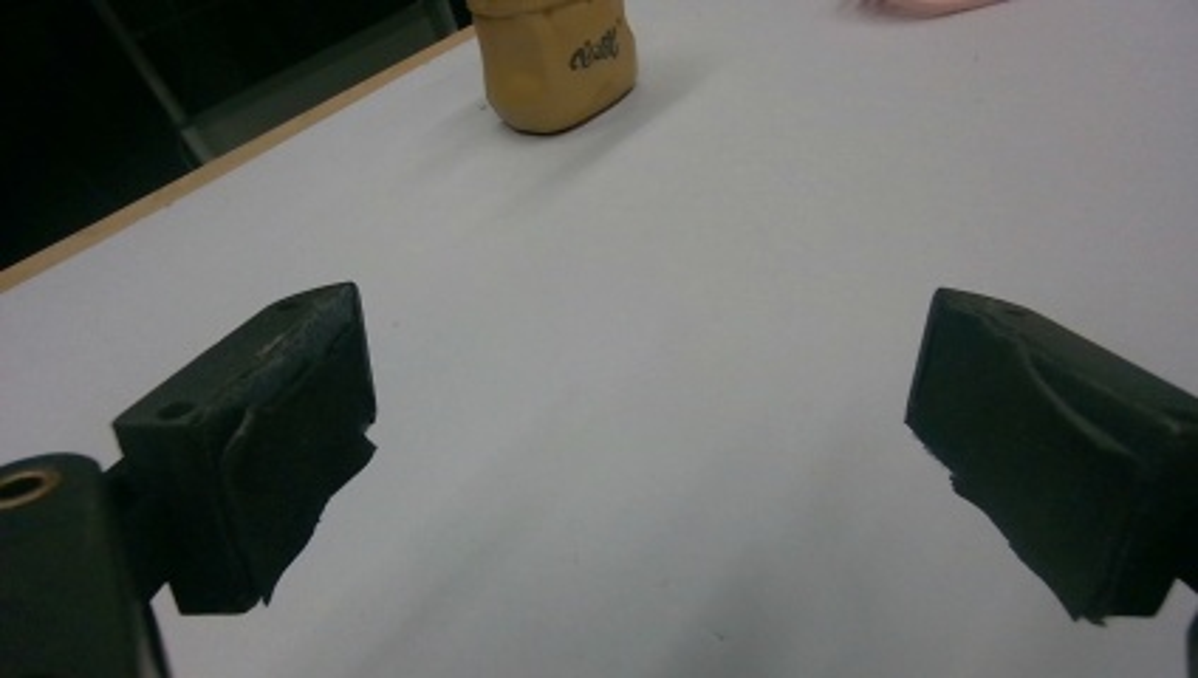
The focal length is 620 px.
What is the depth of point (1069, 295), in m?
0.177
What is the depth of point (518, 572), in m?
0.152
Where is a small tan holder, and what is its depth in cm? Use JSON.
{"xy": [555, 43], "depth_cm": 29.1}
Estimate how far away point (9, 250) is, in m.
1.336
